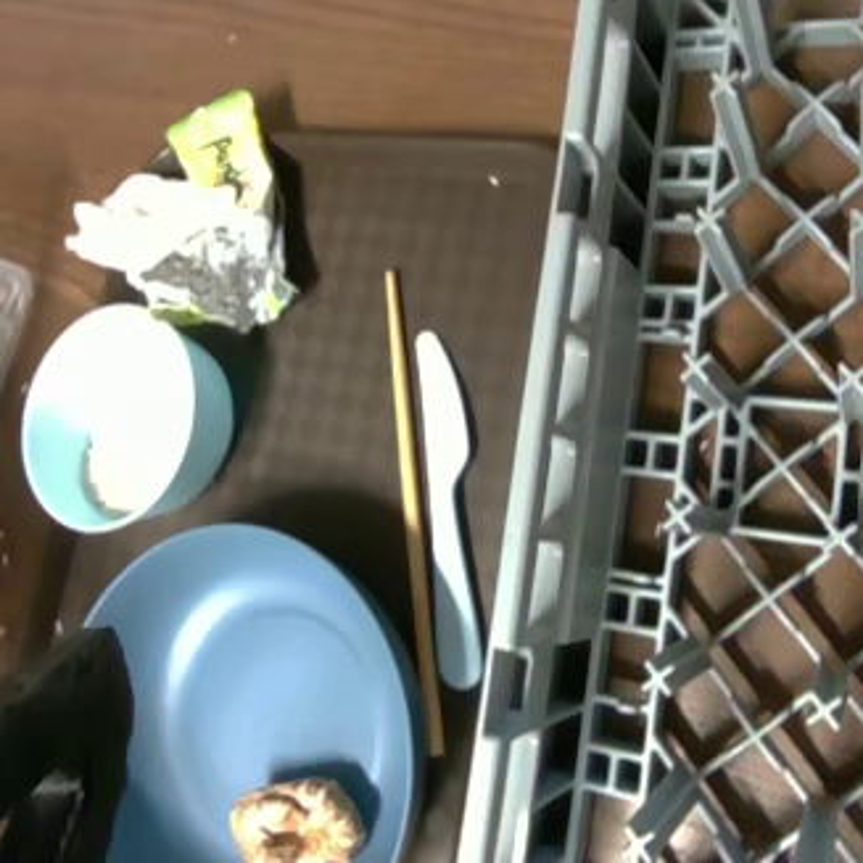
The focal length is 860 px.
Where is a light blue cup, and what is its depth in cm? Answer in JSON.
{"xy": [130, 378], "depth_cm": 48.2}
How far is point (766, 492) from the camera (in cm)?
36.1
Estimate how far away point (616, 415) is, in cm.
37.2
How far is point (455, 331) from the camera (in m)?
0.43
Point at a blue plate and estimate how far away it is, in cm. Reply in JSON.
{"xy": [275, 700], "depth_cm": 42.9}
